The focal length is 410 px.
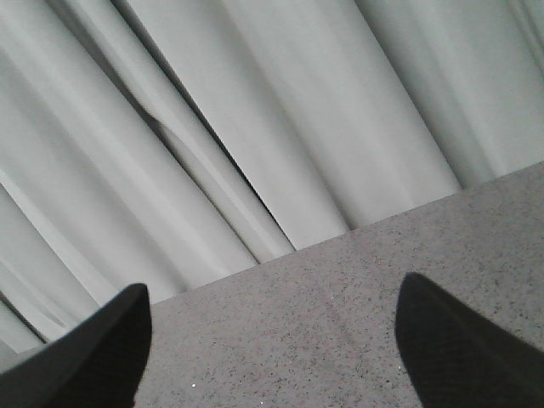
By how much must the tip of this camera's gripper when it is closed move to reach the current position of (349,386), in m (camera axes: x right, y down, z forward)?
(0.070, 0.149, 0.278)

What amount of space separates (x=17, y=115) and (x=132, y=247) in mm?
285

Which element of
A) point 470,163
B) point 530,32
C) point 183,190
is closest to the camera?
point 530,32

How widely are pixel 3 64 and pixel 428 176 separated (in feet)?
2.122

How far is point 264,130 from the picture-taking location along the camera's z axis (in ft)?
1.945

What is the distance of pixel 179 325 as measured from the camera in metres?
0.686

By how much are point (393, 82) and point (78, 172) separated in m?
0.526

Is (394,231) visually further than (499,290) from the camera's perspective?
Yes

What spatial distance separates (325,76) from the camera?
1.822 feet

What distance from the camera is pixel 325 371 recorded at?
1.399 ft

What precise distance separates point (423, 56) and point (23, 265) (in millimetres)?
825

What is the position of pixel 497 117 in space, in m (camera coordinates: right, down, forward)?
(0.275, -0.096, 0.519)

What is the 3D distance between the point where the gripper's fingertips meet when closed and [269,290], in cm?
51.5

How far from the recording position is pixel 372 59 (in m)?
0.517

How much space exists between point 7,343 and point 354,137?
0.981 metres

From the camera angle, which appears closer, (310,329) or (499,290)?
(499,290)

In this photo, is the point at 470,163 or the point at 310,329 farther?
the point at 470,163

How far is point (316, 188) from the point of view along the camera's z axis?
0.627 meters

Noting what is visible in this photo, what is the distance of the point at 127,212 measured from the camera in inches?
29.12

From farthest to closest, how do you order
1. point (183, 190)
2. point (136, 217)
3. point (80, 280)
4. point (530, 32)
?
point (80, 280) > point (136, 217) > point (183, 190) > point (530, 32)

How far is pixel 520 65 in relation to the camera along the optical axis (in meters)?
0.487

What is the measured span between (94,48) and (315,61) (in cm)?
33.2

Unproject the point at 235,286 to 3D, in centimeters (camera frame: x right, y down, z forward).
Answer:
(-6.5, 15.2, 68.8)

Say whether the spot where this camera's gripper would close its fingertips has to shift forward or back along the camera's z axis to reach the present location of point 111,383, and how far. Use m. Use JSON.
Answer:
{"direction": "back", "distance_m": 0.030}

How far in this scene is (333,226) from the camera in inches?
25.30

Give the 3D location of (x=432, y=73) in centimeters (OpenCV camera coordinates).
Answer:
(19.7, -15.2, 52.5)

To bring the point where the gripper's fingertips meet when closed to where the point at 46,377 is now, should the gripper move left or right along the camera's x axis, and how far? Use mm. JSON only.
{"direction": "left", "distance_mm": 40}
